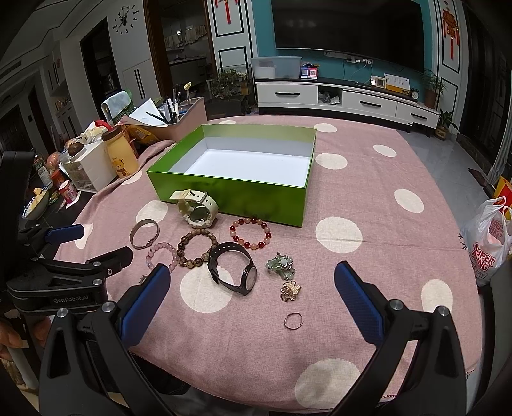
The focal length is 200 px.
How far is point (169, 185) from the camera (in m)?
0.32
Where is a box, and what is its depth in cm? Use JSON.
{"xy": [255, 169], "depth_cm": 40.0}
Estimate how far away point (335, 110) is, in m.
1.64
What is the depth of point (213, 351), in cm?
17.1
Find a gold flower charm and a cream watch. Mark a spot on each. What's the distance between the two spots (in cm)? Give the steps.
Gold flower charm: pixel (290, 289), depth ≈ 20.7 cm
Cream watch: pixel (198, 201), depth ≈ 26.8 cm
Gap across the image ≈ 15.7 cm
Depth gap = 26.8 − 20.7 = 6.1 cm
Straight-line distance = √(gap across the image² + depth gap²) = √(15.7² + 6.1²) = 16.8 cm
